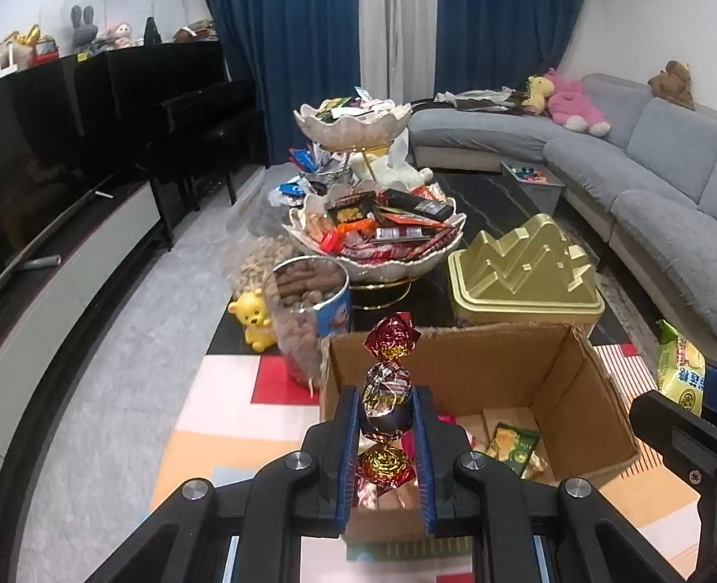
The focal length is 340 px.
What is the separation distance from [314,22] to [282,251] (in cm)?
222.3

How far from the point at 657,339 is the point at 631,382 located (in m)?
0.865

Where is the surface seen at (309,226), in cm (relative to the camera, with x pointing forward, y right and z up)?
(52.4, -7.6, 10.1)

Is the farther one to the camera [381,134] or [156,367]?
[156,367]

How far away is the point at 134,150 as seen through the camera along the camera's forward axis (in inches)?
51.44

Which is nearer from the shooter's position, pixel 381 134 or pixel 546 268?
pixel 546 268

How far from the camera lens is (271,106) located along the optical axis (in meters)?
2.220

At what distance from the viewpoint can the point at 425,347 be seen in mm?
289

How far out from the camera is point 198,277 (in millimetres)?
1373

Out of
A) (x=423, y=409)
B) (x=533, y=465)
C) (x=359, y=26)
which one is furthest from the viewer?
(x=359, y=26)

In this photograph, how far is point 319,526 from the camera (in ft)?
0.212

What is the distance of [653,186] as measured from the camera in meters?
1.019

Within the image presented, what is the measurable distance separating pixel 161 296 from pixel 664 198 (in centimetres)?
207.9

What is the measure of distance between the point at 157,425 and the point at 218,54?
2.554m

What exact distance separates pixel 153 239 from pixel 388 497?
5.514ft

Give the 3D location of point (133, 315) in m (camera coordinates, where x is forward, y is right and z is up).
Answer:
(1.213, -0.942, -0.088)

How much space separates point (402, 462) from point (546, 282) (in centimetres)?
33.2

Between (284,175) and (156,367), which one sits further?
(284,175)

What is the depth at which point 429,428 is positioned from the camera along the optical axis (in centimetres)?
9.1

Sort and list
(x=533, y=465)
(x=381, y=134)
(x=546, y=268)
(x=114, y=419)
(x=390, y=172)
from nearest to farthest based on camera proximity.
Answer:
(x=533, y=465)
(x=546, y=268)
(x=381, y=134)
(x=390, y=172)
(x=114, y=419)

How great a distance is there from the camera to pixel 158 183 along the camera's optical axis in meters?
1.454

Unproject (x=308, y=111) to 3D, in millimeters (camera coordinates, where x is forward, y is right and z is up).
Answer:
(544, -92, 318)

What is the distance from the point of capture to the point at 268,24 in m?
1.836
